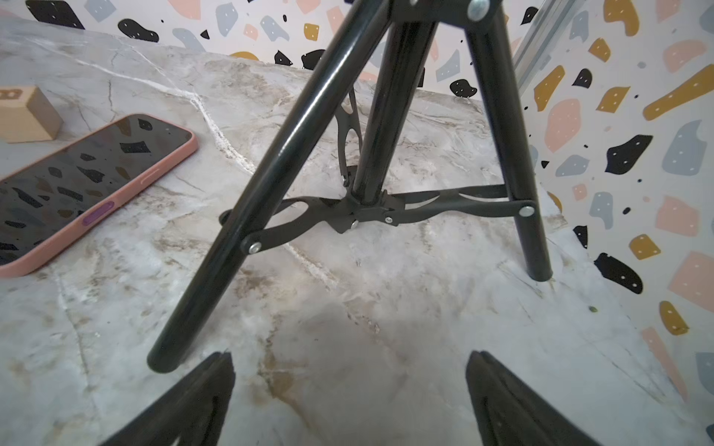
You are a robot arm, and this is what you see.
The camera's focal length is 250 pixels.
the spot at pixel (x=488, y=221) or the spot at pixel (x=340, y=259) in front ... spot at pixel (x=340, y=259)
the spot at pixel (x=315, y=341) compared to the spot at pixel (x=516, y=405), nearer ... spot at pixel (x=516, y=405)
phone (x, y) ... (x=89, y=186)
